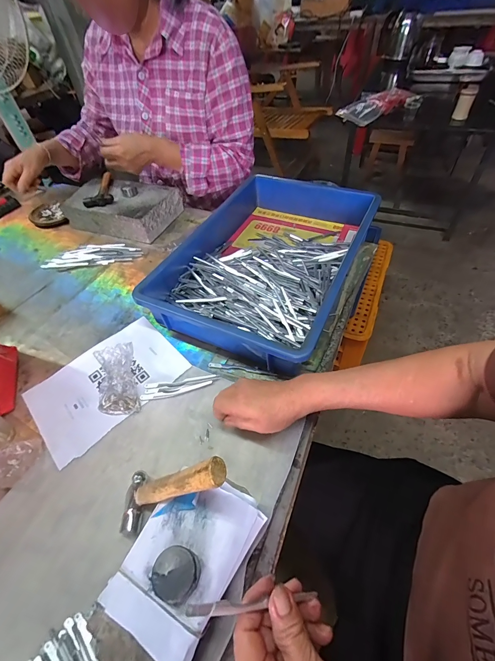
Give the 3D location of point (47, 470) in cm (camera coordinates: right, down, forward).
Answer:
(-24.5, 17.2, 38.1)

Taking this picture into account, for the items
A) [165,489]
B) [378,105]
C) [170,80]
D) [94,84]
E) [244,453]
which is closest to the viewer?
[165,489]

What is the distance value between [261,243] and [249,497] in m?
0.484

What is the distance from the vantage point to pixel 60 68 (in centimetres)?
125.1

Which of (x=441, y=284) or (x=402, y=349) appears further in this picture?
(x=441, y=284)

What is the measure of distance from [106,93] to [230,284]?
24.31 inches

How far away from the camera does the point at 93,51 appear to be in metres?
0.693

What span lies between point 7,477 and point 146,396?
0.594 ft

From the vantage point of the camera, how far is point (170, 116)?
2.261 ft

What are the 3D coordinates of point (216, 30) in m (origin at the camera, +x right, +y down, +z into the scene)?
(-0.059, -0.571, 0.591)

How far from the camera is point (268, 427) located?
14.07 inches

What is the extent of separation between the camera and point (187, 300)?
516 millimetres

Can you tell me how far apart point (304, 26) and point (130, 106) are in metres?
1.939

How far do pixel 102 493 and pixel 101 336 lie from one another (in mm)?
248

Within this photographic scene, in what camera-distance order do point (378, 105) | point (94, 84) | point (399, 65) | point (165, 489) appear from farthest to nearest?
point (399, 65)
point (378, 105)
point (94, 84)
point (165, 489)

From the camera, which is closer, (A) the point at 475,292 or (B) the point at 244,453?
(B) the point at 244,453

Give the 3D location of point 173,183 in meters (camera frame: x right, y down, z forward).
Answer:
(-0.194, -0.384, 0.814)

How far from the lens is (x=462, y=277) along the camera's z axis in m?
1.219

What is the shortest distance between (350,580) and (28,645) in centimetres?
33.4

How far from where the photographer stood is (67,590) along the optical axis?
30.9 centimetres

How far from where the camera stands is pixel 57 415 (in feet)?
1.410

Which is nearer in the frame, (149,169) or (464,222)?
(149,169)

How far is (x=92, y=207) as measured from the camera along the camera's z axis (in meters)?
0.665
